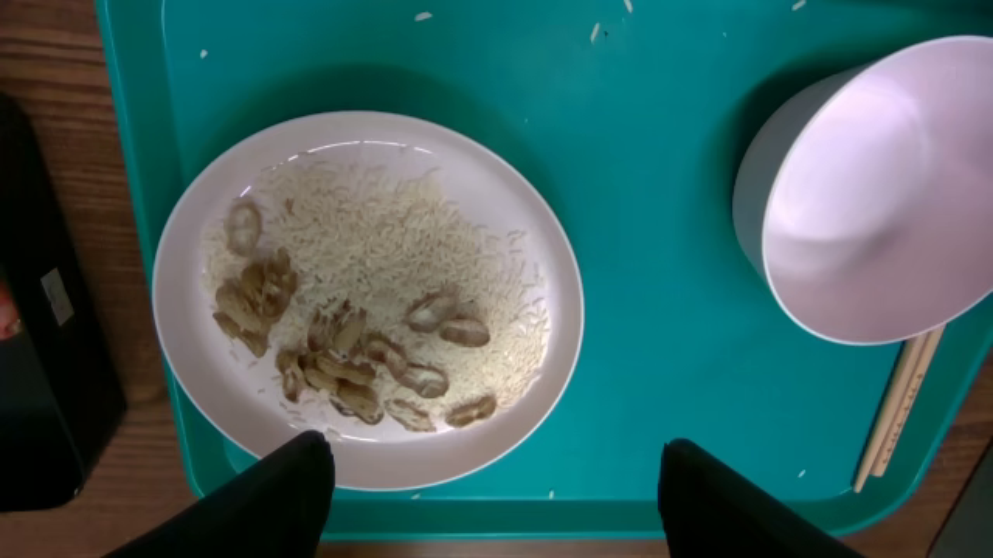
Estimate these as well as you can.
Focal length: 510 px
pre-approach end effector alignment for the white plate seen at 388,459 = left 5.7 cm / down 12.8 cm
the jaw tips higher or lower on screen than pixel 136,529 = higher
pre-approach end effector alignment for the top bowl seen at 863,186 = right 17.1 cm / up 0.9 cm
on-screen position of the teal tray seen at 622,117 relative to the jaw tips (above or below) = above
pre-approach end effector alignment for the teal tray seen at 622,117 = right 5.4 cm / up 4.0 cm
